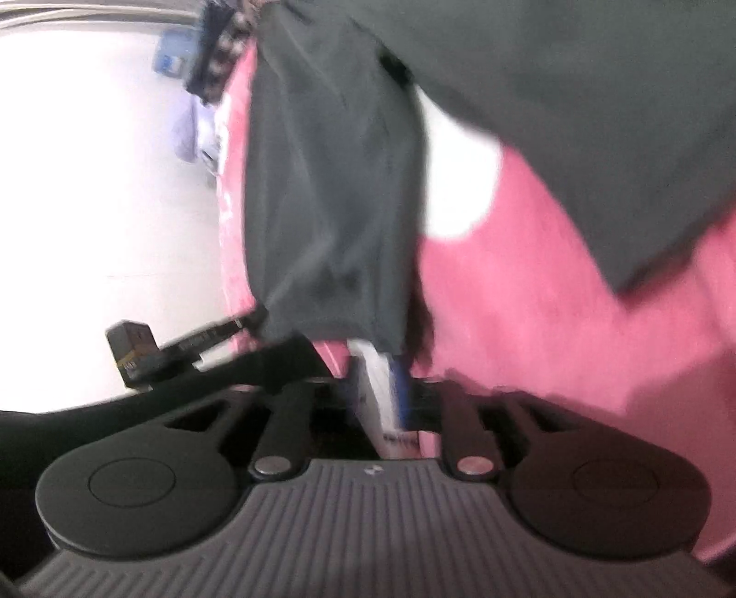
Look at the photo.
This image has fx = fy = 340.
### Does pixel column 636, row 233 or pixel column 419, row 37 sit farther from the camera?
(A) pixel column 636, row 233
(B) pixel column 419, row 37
B

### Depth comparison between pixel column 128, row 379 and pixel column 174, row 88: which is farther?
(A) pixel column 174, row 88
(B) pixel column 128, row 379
A

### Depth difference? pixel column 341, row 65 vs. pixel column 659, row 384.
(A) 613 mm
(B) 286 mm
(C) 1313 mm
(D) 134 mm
D

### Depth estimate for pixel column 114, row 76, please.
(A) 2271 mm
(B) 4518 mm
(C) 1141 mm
C

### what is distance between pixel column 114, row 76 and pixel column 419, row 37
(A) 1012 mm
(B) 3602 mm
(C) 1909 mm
C

